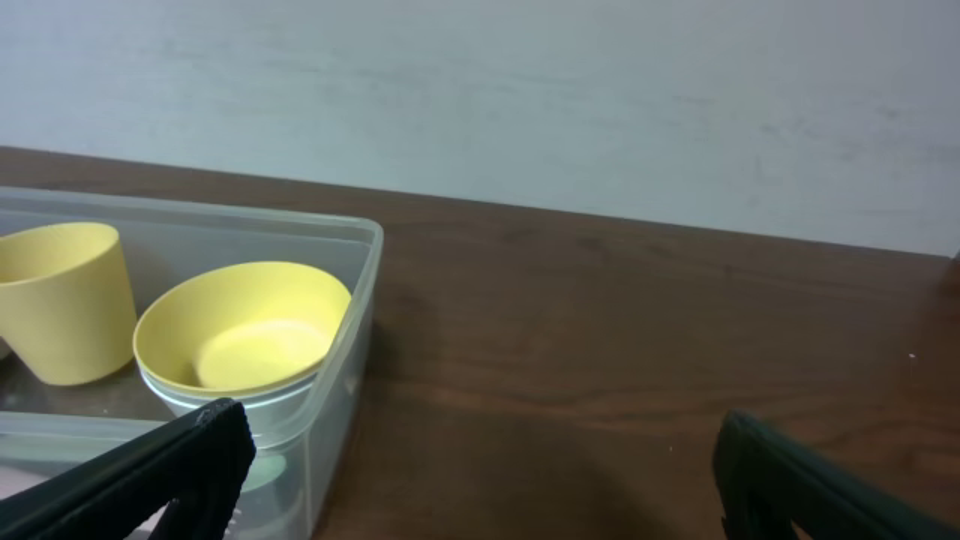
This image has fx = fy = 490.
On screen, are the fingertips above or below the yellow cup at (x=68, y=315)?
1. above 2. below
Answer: 2. below
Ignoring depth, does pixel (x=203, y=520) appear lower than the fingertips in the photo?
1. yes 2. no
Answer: 1. yes
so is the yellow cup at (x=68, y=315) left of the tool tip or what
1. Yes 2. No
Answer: 1. Yes
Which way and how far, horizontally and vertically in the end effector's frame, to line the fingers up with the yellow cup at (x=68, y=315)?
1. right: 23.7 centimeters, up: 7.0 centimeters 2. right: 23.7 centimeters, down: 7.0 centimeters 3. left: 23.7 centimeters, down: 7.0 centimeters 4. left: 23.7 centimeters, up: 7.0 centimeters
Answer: 3. left: 23.7 centimeters, down: 7.0 centimeters
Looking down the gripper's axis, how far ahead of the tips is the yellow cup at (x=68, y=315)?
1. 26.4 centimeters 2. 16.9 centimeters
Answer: 2. 16.9 centimeters
